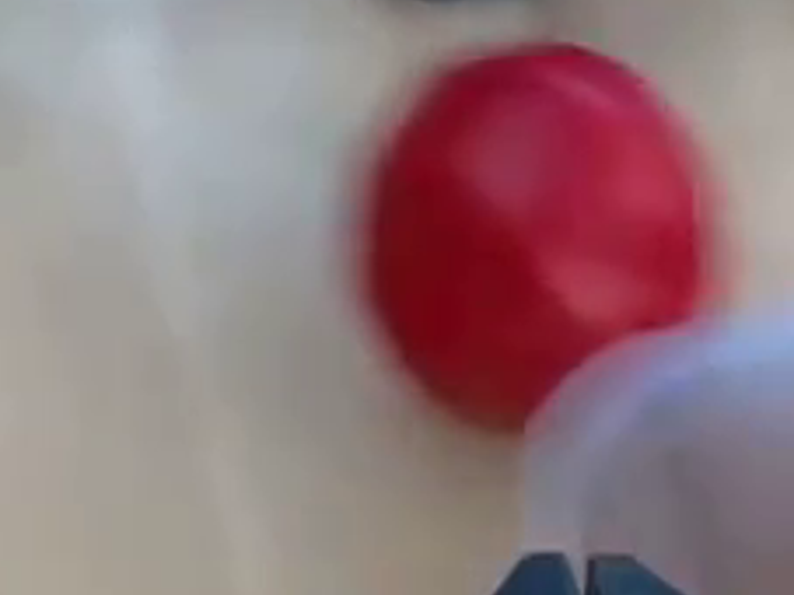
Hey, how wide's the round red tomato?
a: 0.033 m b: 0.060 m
b
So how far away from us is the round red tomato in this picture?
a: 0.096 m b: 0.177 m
b
